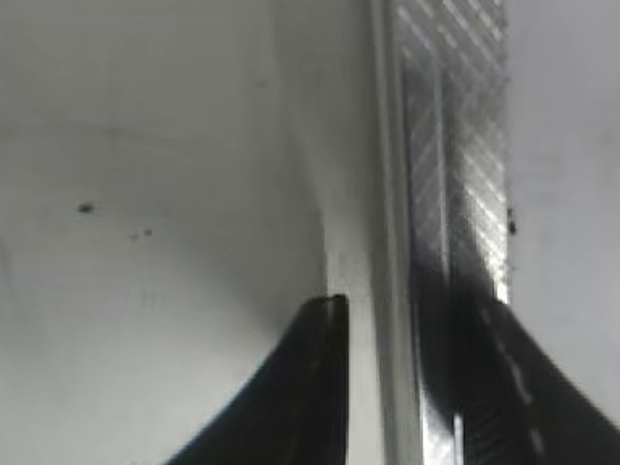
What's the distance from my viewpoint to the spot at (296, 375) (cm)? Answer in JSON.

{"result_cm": 9.7}

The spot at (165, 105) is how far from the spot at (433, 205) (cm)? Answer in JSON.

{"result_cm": 4.1}

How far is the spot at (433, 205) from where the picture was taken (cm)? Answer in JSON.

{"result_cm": 11.6}

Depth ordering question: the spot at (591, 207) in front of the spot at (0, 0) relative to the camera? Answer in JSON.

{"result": false}

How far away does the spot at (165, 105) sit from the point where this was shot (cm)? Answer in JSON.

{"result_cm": 11.3}

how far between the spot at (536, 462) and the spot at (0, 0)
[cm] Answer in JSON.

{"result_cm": 8.5}

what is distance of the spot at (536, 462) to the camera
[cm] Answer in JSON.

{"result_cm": 7.8}

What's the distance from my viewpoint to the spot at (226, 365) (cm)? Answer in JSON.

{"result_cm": 13.0}

